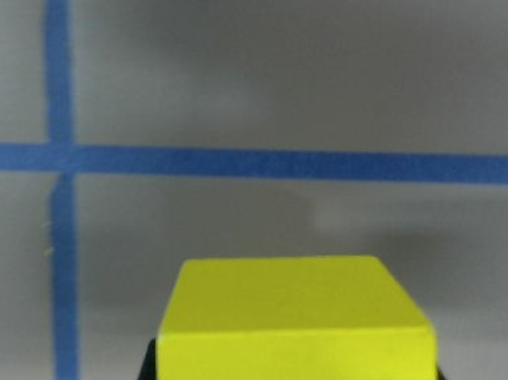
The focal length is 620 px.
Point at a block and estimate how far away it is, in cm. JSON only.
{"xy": [298, 361], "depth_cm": 11.3}
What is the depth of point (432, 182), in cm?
20.4
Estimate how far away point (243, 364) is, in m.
0.113
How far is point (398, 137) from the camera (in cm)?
20.3
